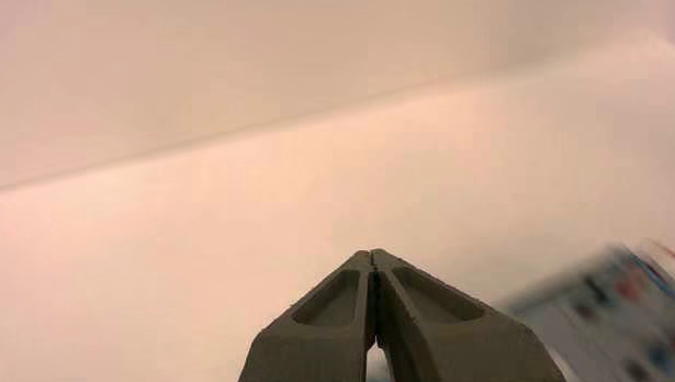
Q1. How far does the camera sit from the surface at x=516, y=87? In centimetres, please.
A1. 71.5 cm

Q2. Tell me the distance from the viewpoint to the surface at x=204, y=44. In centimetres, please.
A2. 54.9 cm

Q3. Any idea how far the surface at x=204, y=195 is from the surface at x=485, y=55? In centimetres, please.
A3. 45.6 cm

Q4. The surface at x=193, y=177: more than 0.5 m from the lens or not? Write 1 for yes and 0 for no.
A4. 1

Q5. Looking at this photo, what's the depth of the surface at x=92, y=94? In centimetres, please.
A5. 54.4 cm

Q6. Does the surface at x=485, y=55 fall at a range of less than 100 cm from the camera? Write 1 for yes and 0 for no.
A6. 1

